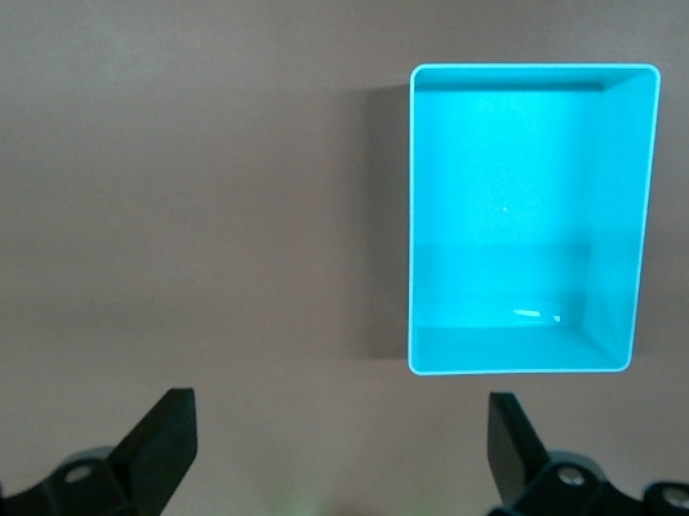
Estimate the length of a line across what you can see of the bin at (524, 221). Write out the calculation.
Actual size ≈ 25.3 cm
Edges: (410, 219), (646, 220)
Size in pixels = √((646 − 410)² + (220 − 219)²) = 236 px
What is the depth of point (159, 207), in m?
0.59
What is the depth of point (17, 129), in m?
0.57
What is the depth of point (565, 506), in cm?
9.5
